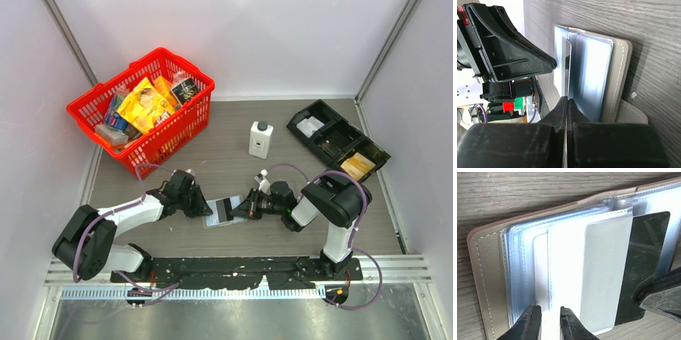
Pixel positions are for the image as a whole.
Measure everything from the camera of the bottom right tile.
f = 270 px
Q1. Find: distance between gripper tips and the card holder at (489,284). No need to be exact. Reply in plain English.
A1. The card holder at (489,284) lies roughly 37 mm from the fingertips.

